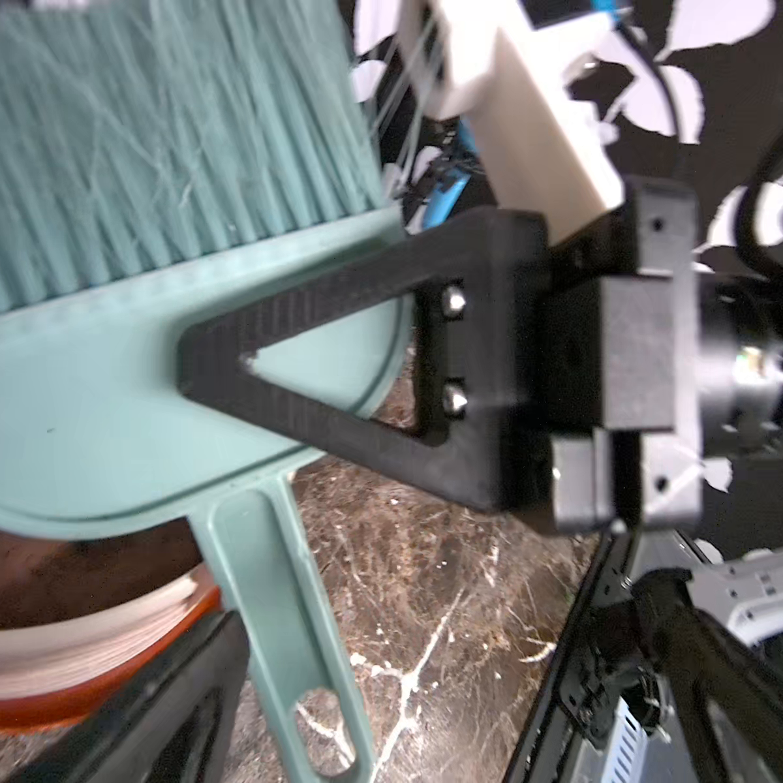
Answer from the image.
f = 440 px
- you're the gripper. is the teal brush @ (101, 169) less than 9 inches from your fingertips? (Y/N)
- Y
